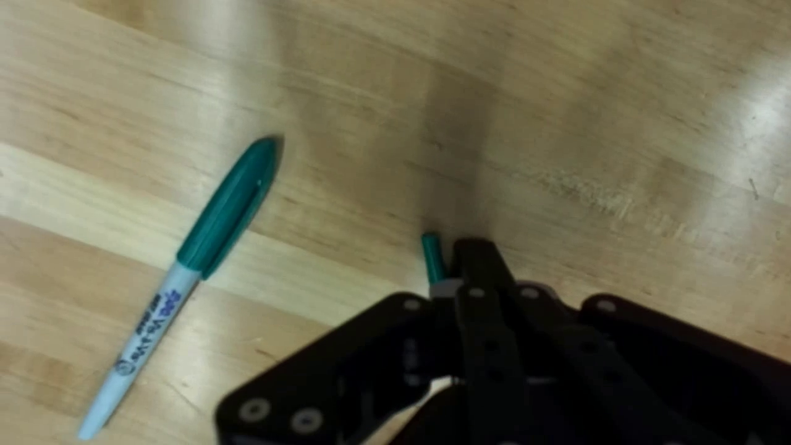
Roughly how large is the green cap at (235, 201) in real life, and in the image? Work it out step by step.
Actual size ≈ 5.5 cm
Opposite edges: (192, 270), (276, 138)
Size in pixels = √((276 − 192)² + (270 − 138)²) = 156 px
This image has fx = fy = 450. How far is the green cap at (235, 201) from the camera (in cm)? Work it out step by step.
Distance = focal length × actual size ÷ size in pixels = 450 × 5.5 ÷ 156 = 15.9 cm
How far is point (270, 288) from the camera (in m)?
0.17
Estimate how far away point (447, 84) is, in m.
0.15
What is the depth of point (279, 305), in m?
0.17
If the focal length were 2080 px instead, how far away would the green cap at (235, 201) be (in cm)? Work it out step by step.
Distance = focal length × actual size ÷ size in pixels = 2080 × 5.5 ÷ 156 = 73.3 cm
